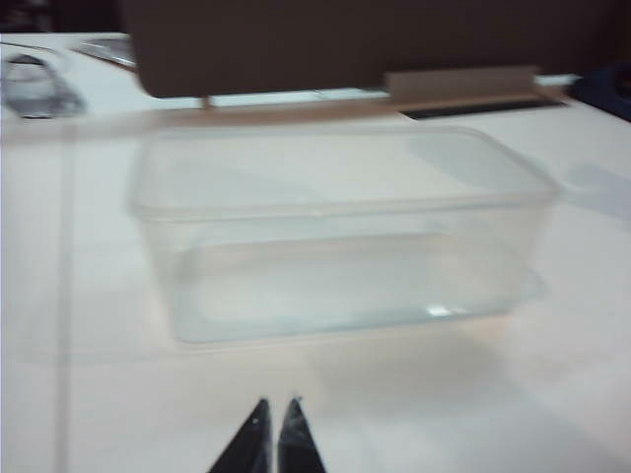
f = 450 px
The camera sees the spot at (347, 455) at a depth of 24 cm.
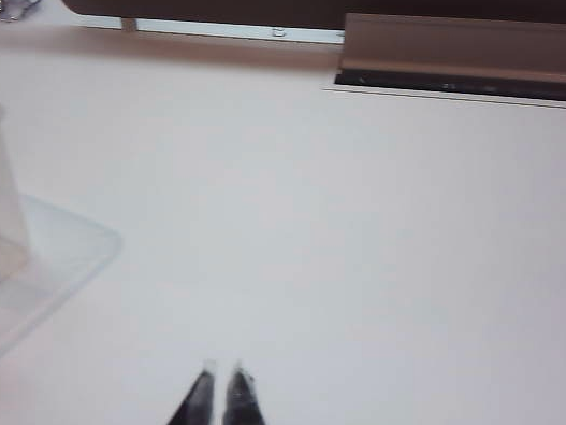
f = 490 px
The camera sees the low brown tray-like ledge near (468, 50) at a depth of 58 cm.
